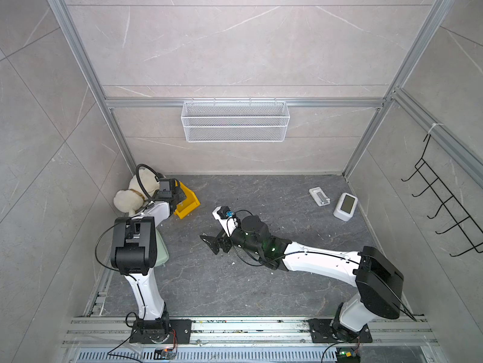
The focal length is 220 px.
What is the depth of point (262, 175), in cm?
123.6
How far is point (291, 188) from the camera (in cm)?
117.4
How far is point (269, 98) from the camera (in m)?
0.932
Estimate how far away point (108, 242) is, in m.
1.013
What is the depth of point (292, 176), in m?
1.226
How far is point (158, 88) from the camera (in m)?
0.905
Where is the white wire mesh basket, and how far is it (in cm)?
(204, 124), 90.5 cm
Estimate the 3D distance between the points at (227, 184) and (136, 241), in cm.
51.9
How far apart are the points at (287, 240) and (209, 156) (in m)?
0.712
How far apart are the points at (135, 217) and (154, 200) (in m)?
0.208
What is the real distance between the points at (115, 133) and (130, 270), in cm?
72.6
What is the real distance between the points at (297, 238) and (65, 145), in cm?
96.2
